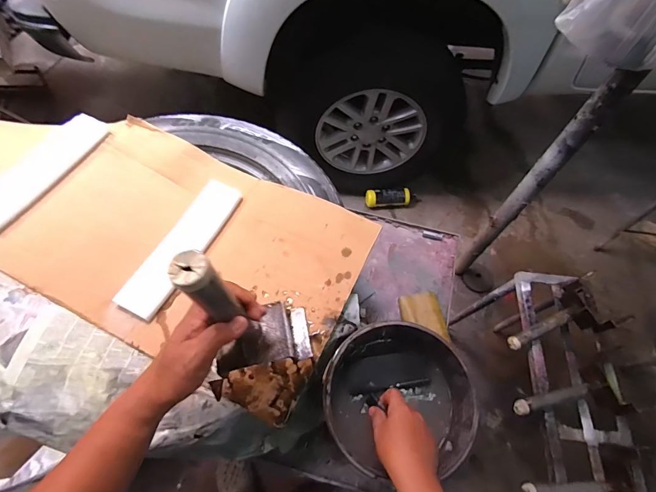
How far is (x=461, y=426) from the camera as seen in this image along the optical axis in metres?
0.559

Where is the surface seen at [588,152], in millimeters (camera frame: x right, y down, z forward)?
(1354, -486, 1880)

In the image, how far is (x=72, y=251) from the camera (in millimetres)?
660

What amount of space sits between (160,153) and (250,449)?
0.601 metres

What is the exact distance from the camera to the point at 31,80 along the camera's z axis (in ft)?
6.747

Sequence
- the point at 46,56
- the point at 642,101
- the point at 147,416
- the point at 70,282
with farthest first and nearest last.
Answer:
the point at 46,56 > the point at 642,101 > the point at 70,282 > the point at 147,416

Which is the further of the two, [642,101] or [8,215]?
[642,101]

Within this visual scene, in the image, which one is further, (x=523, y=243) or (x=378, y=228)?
(x=523, y=243)

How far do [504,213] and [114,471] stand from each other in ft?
4.061

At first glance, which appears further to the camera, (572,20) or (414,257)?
(414,257)

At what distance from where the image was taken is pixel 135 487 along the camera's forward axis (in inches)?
46.28

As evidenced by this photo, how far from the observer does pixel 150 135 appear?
768 mm

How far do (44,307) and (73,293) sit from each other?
0.147ft

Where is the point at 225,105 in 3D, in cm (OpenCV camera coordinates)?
(-46.0, -63.0, 163.5)

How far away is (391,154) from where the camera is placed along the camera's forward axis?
166.9 centimetres

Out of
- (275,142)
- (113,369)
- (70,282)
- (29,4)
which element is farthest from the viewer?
(29,4)

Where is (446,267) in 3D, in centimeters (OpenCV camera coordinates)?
(29.9, 5.5, 91.3)

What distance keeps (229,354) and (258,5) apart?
1.018m

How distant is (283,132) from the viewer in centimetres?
151.9

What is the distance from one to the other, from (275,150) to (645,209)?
5.417 ft

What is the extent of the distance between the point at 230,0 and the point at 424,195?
3.851 feet

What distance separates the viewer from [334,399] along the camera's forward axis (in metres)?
0.610

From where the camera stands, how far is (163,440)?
1.678 ft
